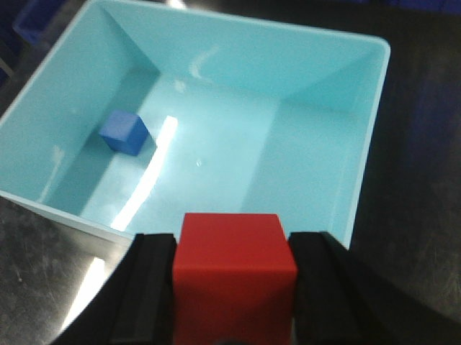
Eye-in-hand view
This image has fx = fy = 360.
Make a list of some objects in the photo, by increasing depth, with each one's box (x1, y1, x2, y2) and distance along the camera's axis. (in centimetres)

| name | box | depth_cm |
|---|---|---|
| blue cube | [99, 110, 149, 156] | 38.0 |
| light blue plastic bin | [0, 0, 390, 246] | 42.0 |

